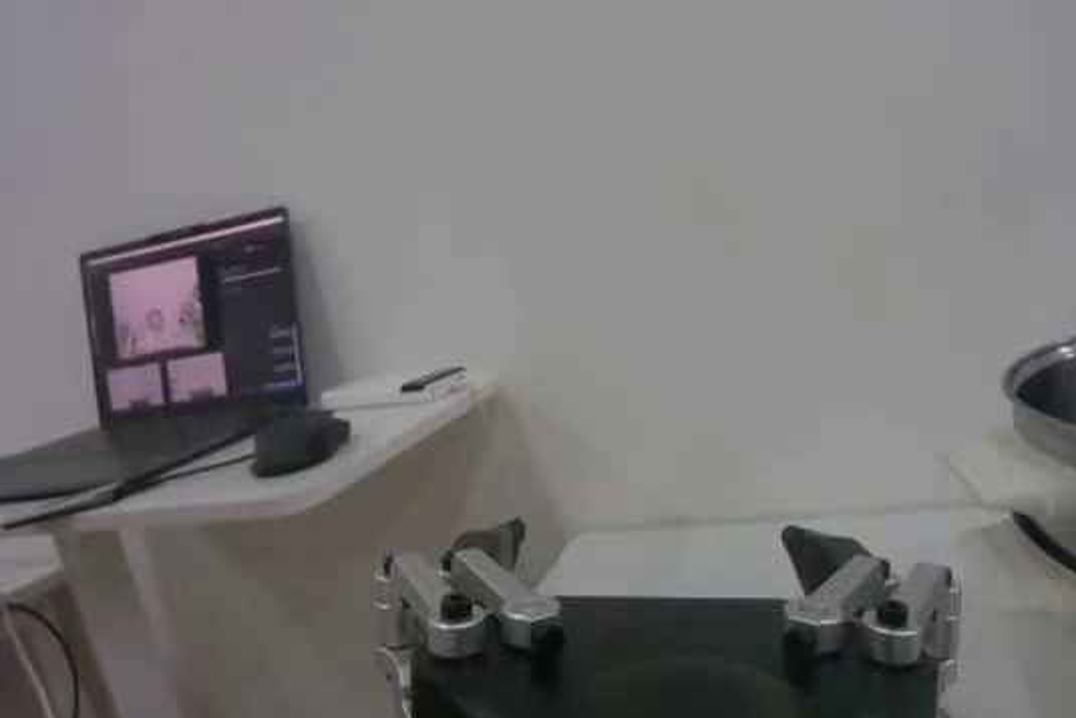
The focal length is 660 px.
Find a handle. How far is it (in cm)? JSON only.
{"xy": [1014, 479], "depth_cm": 31.3}
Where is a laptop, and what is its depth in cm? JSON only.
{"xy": [188, 292], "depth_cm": 88.7}
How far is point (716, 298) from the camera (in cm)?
72.3
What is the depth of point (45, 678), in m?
1.072
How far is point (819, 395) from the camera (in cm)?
71.3
